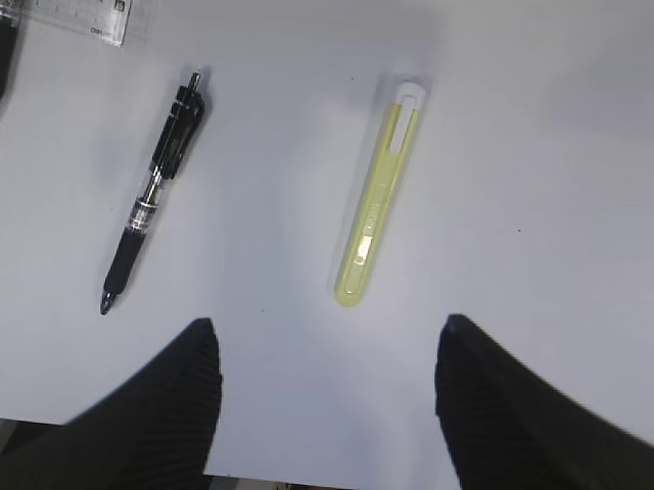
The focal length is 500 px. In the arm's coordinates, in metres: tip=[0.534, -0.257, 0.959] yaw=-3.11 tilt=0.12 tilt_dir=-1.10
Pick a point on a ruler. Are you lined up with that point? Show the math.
Ruler: at (100, 19)
Going straight down, the gripper lands at: (333, 179)
Gap right in the picture: about -0.119 m
Gap up in the picture: about 0.081 m
Picture right, in the arm's axes = (cos(yaw), sin(yaw)) = (cos(-3.11), sin(-3.11)) = (-1.000, -0.032)
Picture up, in the arm's axes = (-sin(yaw), cos(yaw)) = (0.032, -1.000)
Move = gap right * picture right + gap up * picture up = -0.119 * (-1.000, -0.032) + 0.081 * (0.032, -1.000) = (0.122, -0.077) m
Target = tip + move = (0.534, -0.257) + (0.122, -0.077) = (0.656, -0.334) m
Length of the move = sqrt(0.122^2 + (-0.077)^2) = 0.144 m
Lined up (within 0.02 m)? 0.144 >= 0.02, so no
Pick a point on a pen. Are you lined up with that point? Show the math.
Pen: at (187, 112)
Going straight down, the gripper lands at: (333, 179)
Gap right in the picture: about -0.077 m
Gap up in the picture: about 0.035 m
Picture right, in the arm's axes = (cos(yaw), sin(yaw)) = (cos(-3.11), sin(-3.11)) = (-1.000, -0.032)
Picture up, in the arm's axes = (-sin(yaw), cos(yaw)) = (0.032, -1.000)
Move = gap right * picture right + gap up * picture up = -0.077 * (-1.000, -0.032) + 0.035 * (0.032, -1.000) = (0.078, -0.033) m
Target = tip + move = (0.534, -0.257) + (0.078, -0.033) = (0.612, -0.290) m
Length of the move = sqrt(0.078^2 + (-0.033)^2) = 0.085 m
Lined up (within 0.02 m)? 0.085 >= 0.02, so no
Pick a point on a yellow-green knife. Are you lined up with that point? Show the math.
Yellow-green knife: at (393, 148)
Going straight down, the gripper lands at: (333, 179)
Gap right in the picture: about 0.032 m
Gap up in the picture: about 0.019 m
Picture right, in the arm's axes = (cos(yaw), sin(yaw)) = (cos(-3.11), sin(-3.11)) = (-1.000, -0.032)
Picture up, in the arm's axes = (-sin(yaw), cos(yaw)) = (0.032, -1.000)
Move = gap right * picture right + gap up * picture up = 0.032 * (-1.000, -0.032) + 0.019 * (0.032, -1.000) = (-0.031, -0.020) m
Target = tip + move = (0.534, -0.257) + (-0.031, -0.020) = (0.503, -0.277) m
Length of the move = sqrt((-0.031)^2 + (-0.020)^2) = 0.037 m
Lined up (within 0.02 m)? 0.037 >= 0.02, so no
